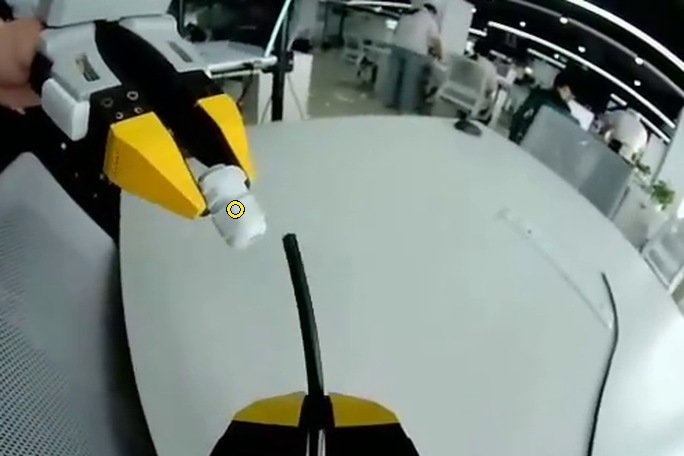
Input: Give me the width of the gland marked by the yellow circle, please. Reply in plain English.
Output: 18 mm or so.
